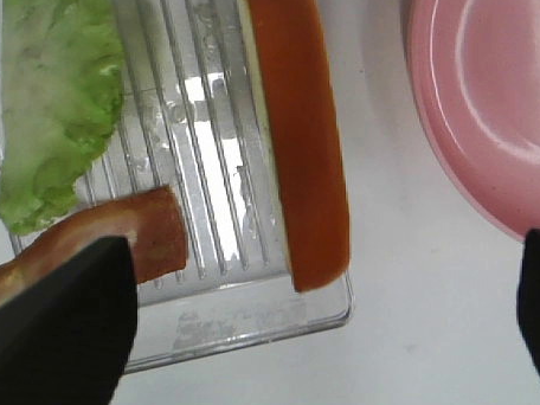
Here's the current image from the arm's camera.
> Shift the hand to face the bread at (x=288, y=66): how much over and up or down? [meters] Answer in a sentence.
To line the gripper up with the bread at (x=288, y=66), it should move 0.009 metres left and 0.032 metres up.
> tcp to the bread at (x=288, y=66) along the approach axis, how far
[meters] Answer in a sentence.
The forward distance from the fingertips along the tool axis to the bread at (x=288, y=66) is 0.046 metres.
